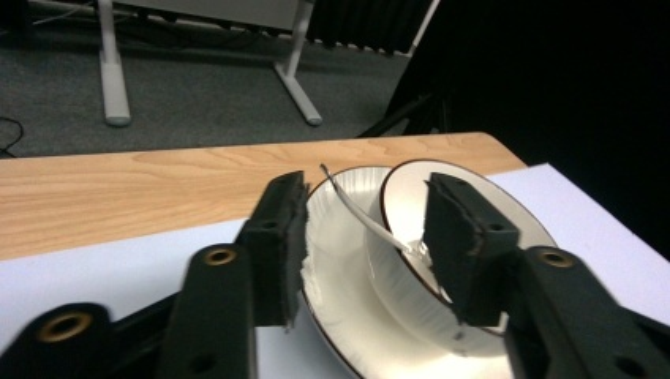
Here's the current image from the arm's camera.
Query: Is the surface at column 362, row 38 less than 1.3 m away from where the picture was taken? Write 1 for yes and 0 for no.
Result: 0
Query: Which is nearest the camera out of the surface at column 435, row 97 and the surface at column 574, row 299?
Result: the surface at column 574, row 299
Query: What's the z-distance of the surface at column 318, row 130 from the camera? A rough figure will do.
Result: 1.5 m
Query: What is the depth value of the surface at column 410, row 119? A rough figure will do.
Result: 1.5 m
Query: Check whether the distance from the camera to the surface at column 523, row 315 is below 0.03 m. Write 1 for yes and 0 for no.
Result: 0
